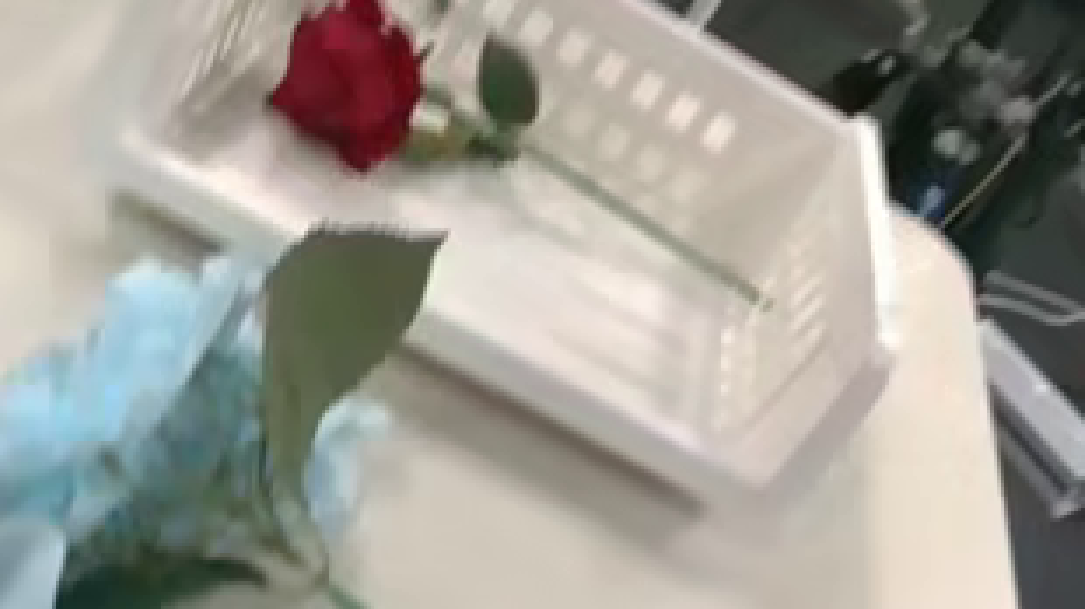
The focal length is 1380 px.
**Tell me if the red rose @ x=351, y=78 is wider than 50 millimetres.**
Yes

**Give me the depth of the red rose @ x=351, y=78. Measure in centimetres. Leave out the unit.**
67.3

